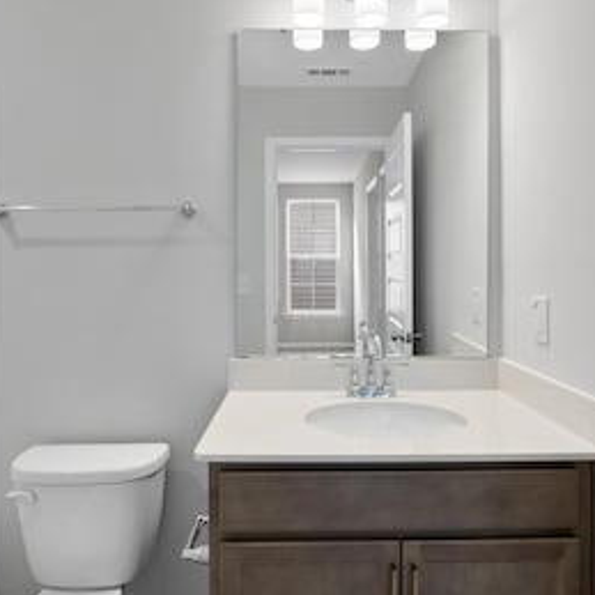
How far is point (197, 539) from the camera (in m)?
1.674
